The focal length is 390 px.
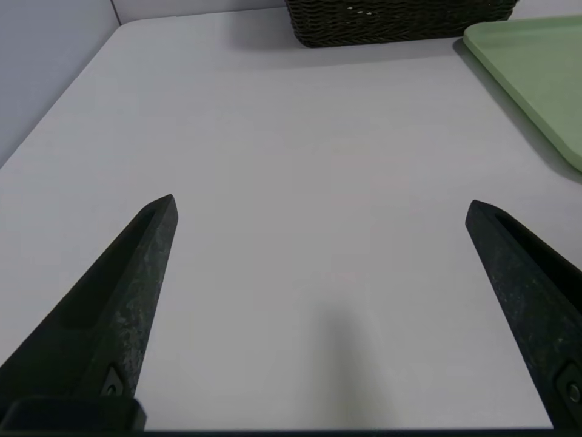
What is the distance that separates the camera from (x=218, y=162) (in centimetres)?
30.0

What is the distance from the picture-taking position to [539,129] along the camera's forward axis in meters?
0.296

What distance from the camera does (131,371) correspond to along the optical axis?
84 mm

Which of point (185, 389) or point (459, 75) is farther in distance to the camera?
point (459, 75)

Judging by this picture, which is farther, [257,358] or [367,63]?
[367,63]

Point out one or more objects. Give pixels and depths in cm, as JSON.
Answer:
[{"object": "table", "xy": [280, 152], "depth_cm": 30.4}]

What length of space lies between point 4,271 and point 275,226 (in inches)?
6.62

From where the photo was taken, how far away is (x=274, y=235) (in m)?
0.241

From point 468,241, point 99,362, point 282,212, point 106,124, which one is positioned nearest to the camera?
point 99,362

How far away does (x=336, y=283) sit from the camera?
0.212 metres

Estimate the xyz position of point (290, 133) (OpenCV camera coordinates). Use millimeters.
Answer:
(0, -70, 321)

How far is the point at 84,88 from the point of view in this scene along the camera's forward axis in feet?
1.366

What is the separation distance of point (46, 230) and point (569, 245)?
32.3 centimetres

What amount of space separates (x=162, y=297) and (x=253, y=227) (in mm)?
69

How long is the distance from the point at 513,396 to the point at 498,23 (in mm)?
404

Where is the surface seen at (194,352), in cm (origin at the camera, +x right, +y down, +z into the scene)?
(-4.7, 6.5, 18.9)

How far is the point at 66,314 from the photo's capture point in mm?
76

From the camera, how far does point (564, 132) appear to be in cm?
28.8
